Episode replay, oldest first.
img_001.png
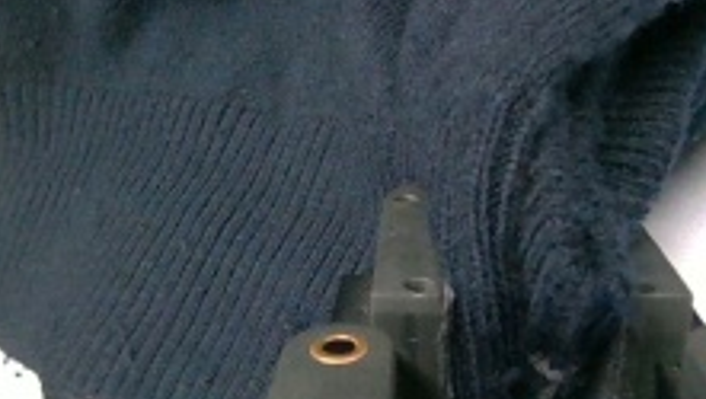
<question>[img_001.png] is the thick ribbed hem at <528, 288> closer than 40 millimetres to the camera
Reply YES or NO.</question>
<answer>NO</answer>
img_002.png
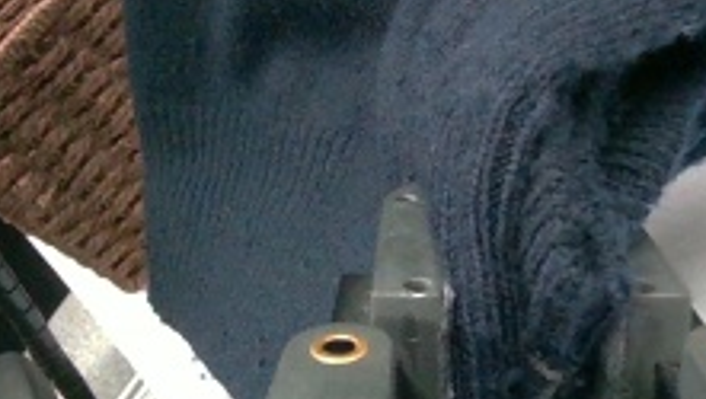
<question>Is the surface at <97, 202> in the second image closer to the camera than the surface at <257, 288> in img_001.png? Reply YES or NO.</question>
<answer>NO</answer>
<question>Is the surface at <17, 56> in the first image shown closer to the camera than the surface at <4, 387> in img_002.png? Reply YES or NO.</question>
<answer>YES</answer>
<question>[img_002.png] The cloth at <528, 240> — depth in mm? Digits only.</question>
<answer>81</answer>
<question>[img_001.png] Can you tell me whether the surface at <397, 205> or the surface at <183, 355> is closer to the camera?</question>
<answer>surface at <397, 205></answer>
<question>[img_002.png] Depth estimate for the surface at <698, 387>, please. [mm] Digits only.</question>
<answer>64</answer>
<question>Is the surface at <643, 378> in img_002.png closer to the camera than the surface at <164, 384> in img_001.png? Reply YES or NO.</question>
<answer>YES</answer>
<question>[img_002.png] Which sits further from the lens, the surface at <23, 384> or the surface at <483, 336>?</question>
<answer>surface at <23, 384></answer>
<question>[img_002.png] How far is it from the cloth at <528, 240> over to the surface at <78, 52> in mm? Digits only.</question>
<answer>268</answer>
